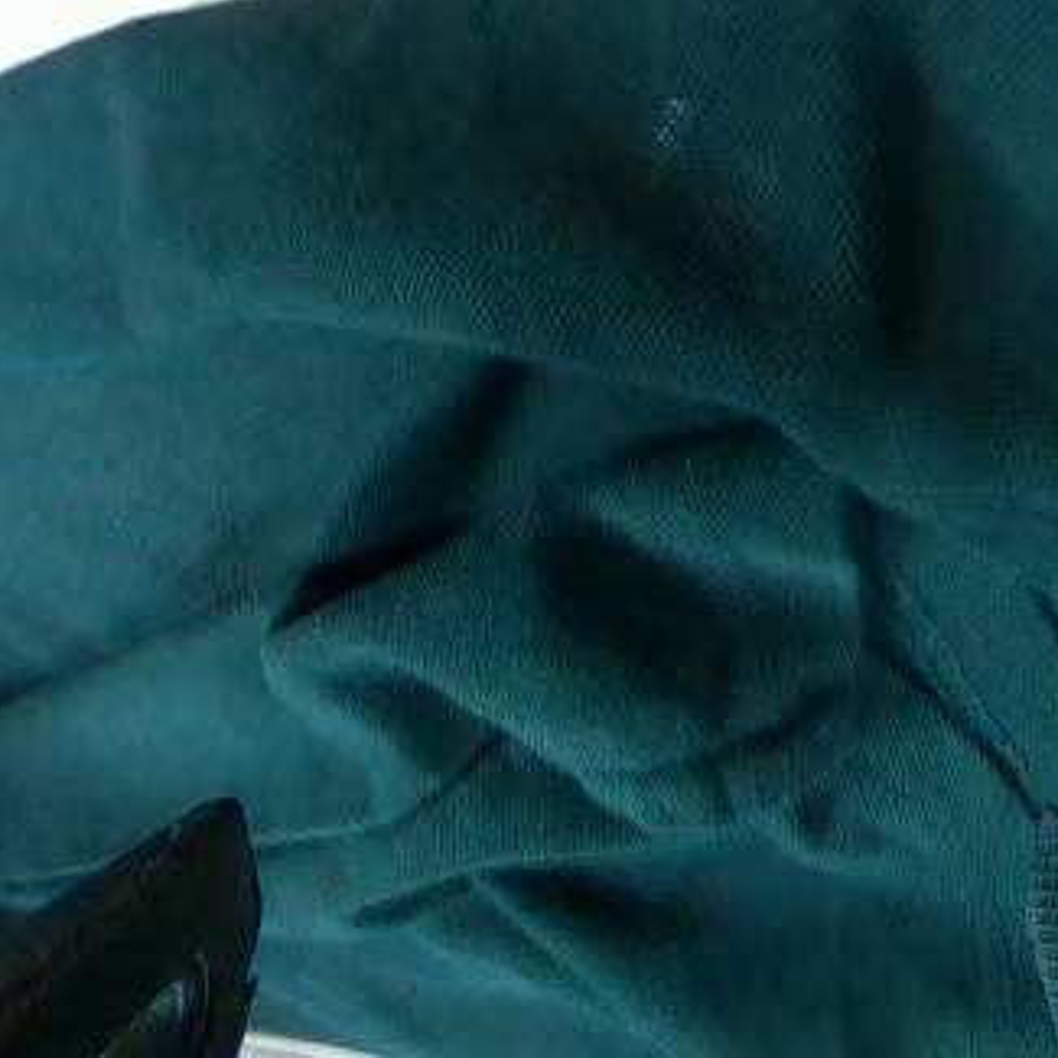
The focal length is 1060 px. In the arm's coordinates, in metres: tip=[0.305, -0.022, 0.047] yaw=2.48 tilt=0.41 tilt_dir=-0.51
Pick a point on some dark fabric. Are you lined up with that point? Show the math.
Dark fabric: at (515, 411)
Spot straight below the gripper: (839, 548)
Error right in the picture ≈ -0.052 m
Error up in the picture ≈ 0.009 m
Picture right, in the arm's axes = (cos(yaw), sin(yaw)) = (cos(2.48), sin(2.48)) = (-0.789, 0.614)
Picture up, in the arm's axes = (-sin(yaw), cos(yaw)) = (-0.614, -0.789)
Move = error right * picture right + error up * picture up = -0.052 * (-0.789, 0.614) + 0.009 * (-0.614, -0.789) = (0.036, -0.039) m
Goal = tip + move = (0.305, -0.022) + (0.036, -0.039) = (0.341, -0.061) m
Length of the move = sqrt(0.036^2 + (-0.039)^2) = 0.053 m
Lined up (within 0.02 m)? 0.053 >= 0.02, so no
